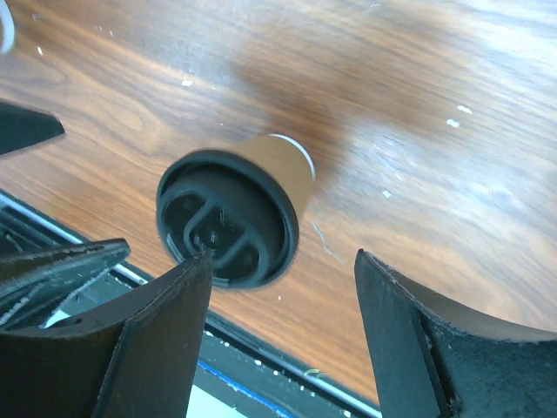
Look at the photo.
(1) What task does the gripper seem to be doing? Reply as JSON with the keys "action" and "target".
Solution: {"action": "reaching to grasp, or just letting go", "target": "lidded cup"}
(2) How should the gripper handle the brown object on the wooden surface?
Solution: Grip it gently around its sides so that it isn't crushed and its top doesn't come off.
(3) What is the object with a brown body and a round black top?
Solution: It is a cup with a lid.
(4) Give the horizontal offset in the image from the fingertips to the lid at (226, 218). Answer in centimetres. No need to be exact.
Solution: left by 3 cm
